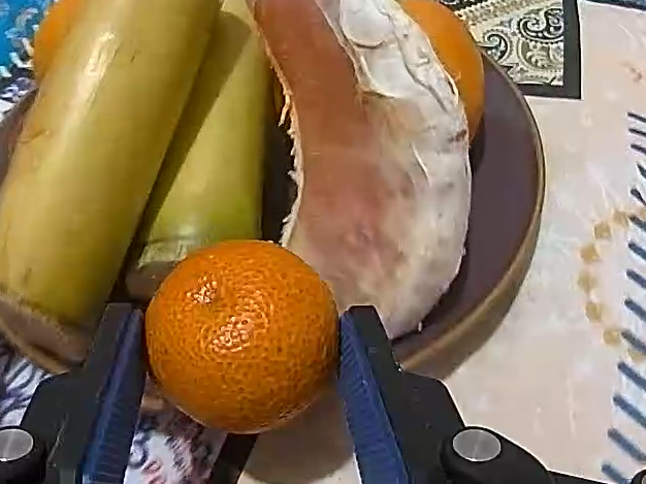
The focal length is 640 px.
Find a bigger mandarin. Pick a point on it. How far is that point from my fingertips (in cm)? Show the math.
Where the fingertips would meet: pixel (240, 346), depth ≈ 12.9 cm
Bigger mandarin: pixel (244, 364), depth ≈ 10.8 cm
Ahead = object depth − fingertip depth = 10.8 − 12.9 = -2.1 cm
Right of the fingertips ≈ 0.0 cm
Down from the fingertips ≈ -0.2 cm
Distance = √(ahead² + right² + down²) = √((-2.1)² + 0.0² + (-0.2)²) = 2.1 cm
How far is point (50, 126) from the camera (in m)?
0.145
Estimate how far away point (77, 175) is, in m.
0.142
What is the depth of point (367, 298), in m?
0.145
